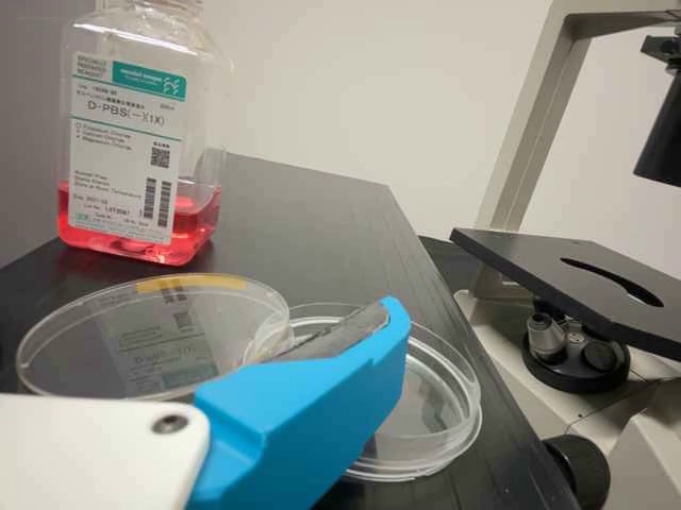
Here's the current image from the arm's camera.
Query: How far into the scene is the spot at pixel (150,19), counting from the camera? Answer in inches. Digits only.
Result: 9.4
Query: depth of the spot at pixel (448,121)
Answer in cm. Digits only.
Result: 105.9
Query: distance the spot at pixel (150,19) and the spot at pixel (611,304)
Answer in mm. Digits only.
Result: 316
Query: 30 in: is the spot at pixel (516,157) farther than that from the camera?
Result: No.
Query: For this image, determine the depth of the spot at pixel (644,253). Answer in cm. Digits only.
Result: 112.7
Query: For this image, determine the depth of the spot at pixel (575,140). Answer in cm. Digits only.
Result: 106.0
